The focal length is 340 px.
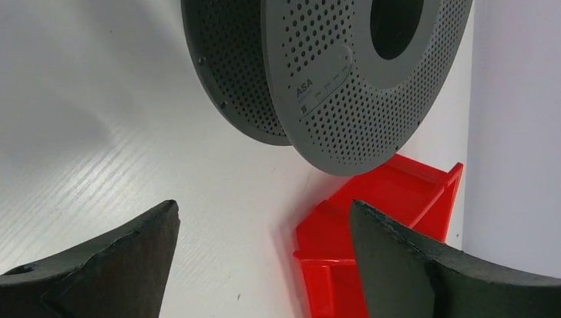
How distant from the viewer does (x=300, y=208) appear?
32.9cm

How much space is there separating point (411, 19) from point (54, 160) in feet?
0.721

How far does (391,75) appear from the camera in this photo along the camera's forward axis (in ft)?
0.691

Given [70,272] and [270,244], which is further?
[270,244]

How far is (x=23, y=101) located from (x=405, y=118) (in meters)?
0.227

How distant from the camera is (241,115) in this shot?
221mm

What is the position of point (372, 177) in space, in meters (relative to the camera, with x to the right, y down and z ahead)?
(0.091, 0.020, 0.337)

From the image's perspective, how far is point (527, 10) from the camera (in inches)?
16.54

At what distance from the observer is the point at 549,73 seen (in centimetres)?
46.5

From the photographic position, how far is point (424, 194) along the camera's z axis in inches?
12.08

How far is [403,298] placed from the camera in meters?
0.090

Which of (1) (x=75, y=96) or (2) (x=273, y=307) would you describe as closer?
(1) (x=75, y=96)

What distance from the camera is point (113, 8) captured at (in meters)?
0.162

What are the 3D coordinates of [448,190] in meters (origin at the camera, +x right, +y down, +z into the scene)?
(0.165, 0.031, 0.332)

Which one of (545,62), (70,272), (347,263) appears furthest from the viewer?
(545,62)

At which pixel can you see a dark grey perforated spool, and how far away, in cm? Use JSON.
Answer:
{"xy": [338, 62], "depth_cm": 17.3}

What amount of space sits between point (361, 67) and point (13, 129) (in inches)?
6.92

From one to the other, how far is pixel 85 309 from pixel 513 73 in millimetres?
594
